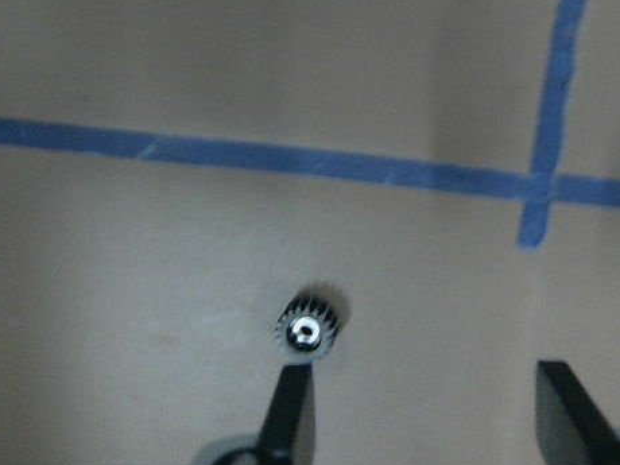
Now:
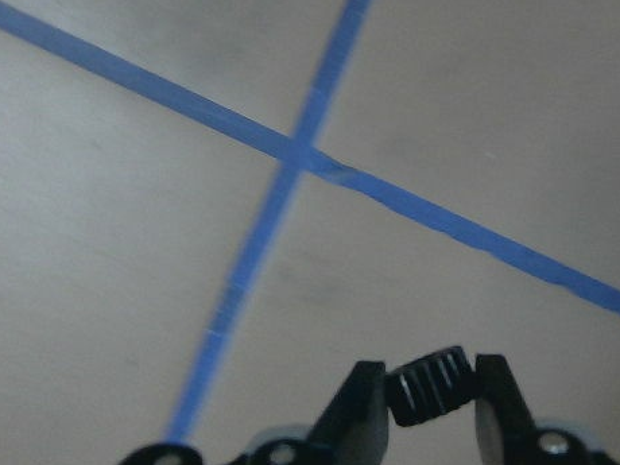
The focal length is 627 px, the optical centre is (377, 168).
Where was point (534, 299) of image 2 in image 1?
out of view
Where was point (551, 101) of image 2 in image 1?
out of view
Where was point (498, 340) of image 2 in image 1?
out of view
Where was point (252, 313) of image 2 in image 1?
out of view
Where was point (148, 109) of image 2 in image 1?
out of view
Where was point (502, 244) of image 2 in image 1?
out of view
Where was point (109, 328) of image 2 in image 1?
out of view
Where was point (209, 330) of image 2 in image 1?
out of view
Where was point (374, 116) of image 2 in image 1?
out of view
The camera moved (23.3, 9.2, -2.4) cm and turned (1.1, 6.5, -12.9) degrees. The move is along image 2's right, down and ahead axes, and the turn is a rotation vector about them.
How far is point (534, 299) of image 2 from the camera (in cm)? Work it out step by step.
In image 1: out of view, so can't triangulate
Depth ≈ 26.9 cm
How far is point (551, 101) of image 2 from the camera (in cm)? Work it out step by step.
In image 1: out of view, so can't triangulate
Depth ≈ 25.4 cm
